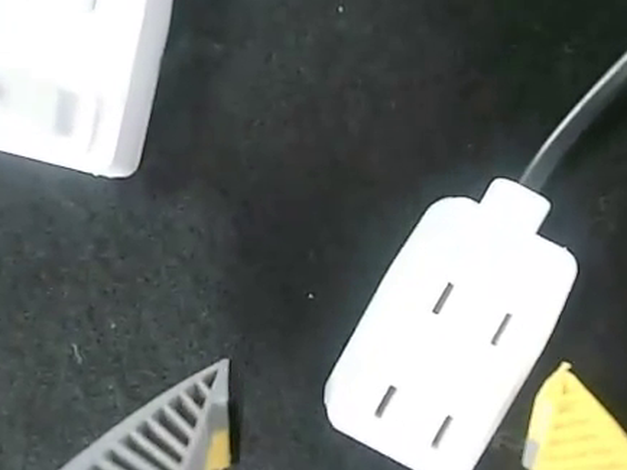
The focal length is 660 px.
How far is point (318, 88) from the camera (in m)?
0.14
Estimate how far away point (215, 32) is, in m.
0.14
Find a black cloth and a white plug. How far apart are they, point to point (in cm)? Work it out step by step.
Black cloth: pixel (15, 301), depth ≈ 14.5 cm
White plug: pixel (454, 330), depth ≈ 11.8 cm
Offset across the image ≈ 8.9 cm
Depth offset = 14.5 - 11.8 = 2.7 cm
Straight-line distance = √(offset across the image² + depth offset²) = √(8.9² + 2.7²) = 9.3 cm
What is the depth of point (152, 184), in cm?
14.1
